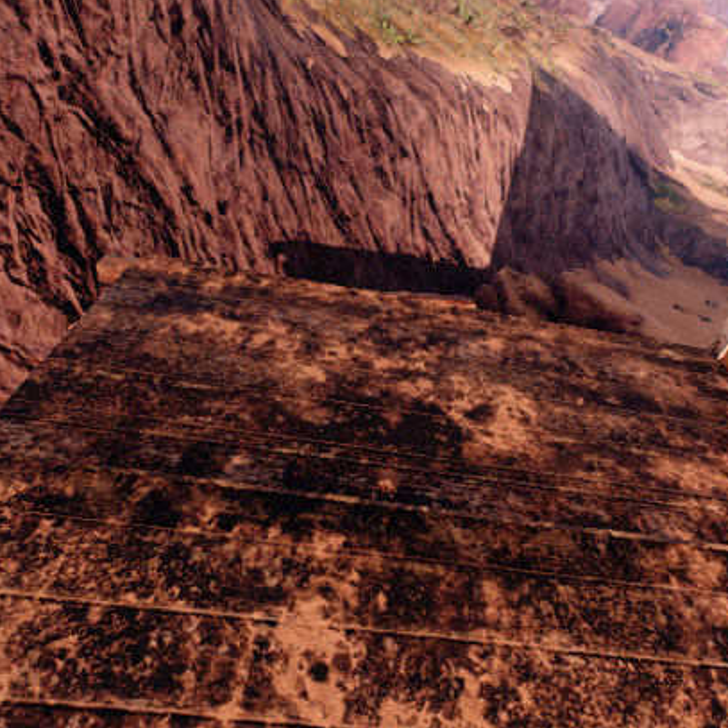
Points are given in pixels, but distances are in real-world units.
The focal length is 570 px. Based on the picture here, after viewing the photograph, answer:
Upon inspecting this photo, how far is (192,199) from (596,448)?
7.86 metres

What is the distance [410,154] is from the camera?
40.3ft

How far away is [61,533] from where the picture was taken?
2244mm

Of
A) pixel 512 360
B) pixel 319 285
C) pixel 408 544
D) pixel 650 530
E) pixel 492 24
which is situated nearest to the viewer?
pixel 408 544

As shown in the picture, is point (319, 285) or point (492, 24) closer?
point (319, 285)

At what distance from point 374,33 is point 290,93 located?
12.3ft

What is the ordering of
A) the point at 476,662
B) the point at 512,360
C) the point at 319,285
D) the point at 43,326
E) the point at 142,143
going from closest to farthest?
the point at 476,662
the point at 512,360
the point at 319,285
the point at 43,326
the point at 142,143

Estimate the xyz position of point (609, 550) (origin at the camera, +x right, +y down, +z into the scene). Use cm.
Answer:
(112, 84, 260)

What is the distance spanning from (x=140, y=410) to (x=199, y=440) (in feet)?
1.11

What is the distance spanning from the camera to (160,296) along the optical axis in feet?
12.1

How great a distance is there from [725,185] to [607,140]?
1724 cm

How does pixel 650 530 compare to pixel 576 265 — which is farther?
pixel 576 265

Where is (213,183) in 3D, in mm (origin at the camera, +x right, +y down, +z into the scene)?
(-2435, -2985, 9341)

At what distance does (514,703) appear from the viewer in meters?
1.97

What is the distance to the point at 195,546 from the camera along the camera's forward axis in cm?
229

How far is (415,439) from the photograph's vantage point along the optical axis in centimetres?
297

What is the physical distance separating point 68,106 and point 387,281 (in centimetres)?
648

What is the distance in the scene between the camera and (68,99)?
782 cm

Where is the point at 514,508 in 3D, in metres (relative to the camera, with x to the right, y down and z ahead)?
(0.71, 0.67, 2.69)

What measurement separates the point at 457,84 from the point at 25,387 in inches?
513

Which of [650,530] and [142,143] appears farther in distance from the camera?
[142,143]

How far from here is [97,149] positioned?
809 centimetres

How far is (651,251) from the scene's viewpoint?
73.5ft
